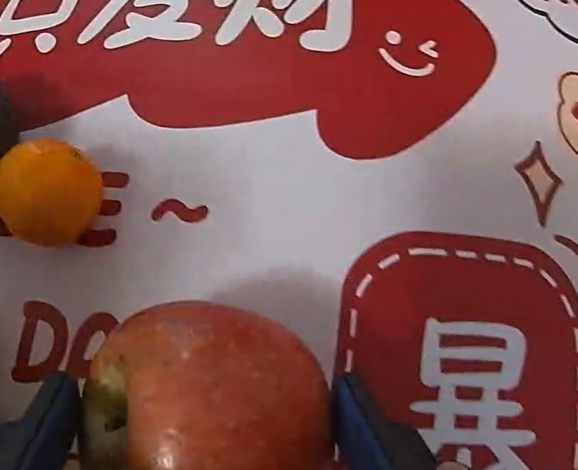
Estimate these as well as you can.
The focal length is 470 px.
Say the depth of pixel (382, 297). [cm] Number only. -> 15.3
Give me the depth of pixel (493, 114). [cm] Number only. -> 17.6
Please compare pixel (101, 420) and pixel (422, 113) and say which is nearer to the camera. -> pixel (101, 420)
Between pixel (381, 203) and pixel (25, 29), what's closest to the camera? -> pixel (381, 203)
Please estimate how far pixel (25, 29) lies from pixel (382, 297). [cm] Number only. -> 23.3
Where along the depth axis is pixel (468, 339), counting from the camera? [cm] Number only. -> 14.6
